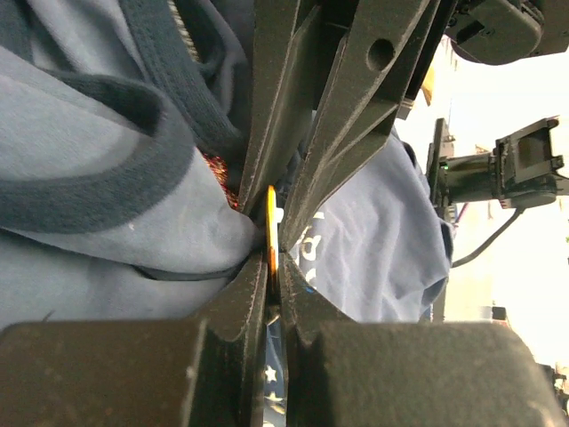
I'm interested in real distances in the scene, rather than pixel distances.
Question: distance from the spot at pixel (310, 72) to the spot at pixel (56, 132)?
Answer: About 10.3cm.

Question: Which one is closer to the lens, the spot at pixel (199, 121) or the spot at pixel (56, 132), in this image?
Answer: The spot at pixel (56, 132) is in front.

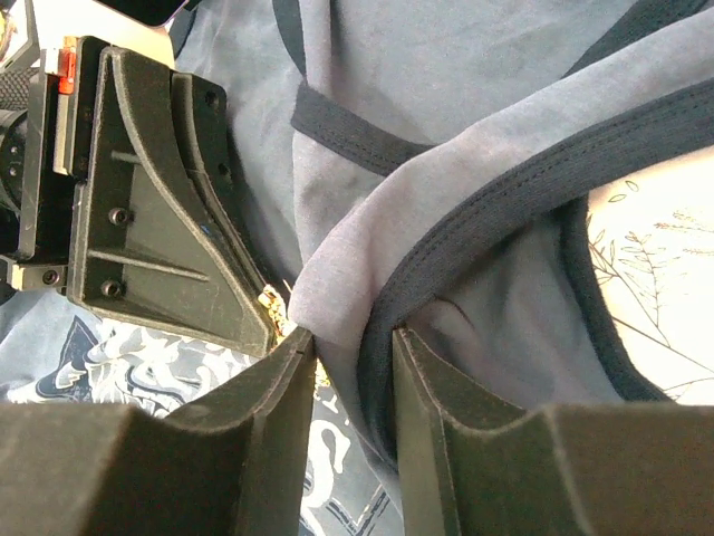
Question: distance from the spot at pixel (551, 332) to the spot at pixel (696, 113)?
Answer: About 7.3cm.

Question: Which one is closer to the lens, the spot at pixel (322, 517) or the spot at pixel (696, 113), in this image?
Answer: The spot at pixel (696, 113) is in front.

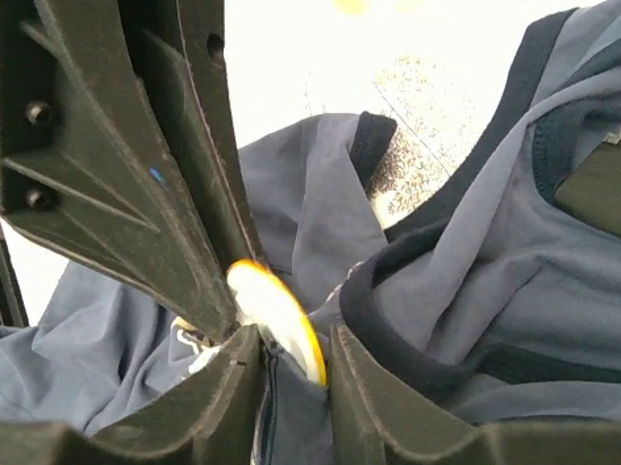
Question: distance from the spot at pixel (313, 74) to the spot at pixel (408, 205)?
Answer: About 10.7cm.

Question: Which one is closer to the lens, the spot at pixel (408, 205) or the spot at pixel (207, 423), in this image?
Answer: The spot at pixel (207, 423) is in front.

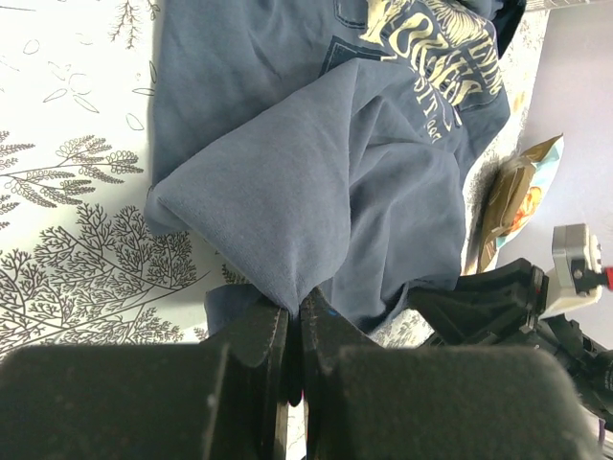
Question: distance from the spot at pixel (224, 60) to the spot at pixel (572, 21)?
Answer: About 79.1cm.

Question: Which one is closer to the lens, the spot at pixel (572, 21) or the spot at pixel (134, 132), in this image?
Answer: The spot at pixel (134, 132) is in front.

